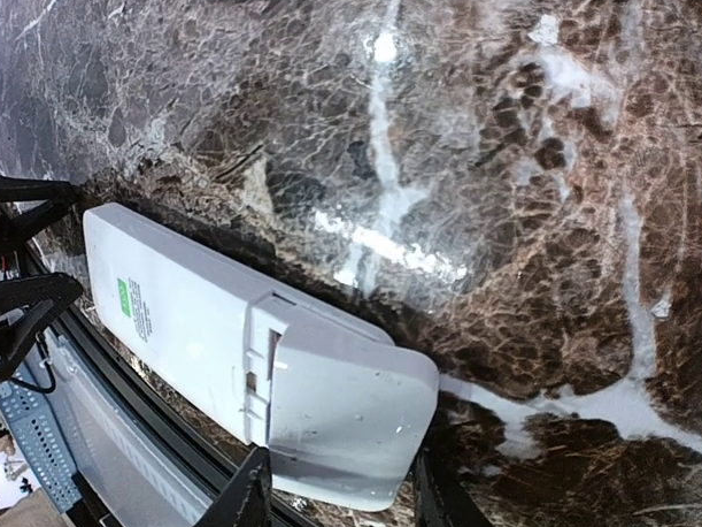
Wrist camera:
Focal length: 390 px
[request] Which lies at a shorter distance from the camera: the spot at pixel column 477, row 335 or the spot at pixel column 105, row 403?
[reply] Depth-wise, of the spot at pixel column 477, row 335 and the spot at pixel column 105, row 403, the nearer is the spot at pixel column 477, row 335.
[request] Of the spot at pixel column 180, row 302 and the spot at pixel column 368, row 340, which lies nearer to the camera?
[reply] Between the spot at pixel column 180, row 302 and the spot at pixel column 368, row 340, the one that comes first in depth is the spot at pixel column 368, row 340.
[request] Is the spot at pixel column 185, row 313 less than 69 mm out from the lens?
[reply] no
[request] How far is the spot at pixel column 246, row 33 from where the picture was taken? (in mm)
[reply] The spot at pixel column 246, row 33 is at a depth of 89 mm.
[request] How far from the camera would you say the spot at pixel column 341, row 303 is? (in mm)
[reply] As far as I can tell, the spot at pixel column 341, row 303 is 97 mm from the camera.
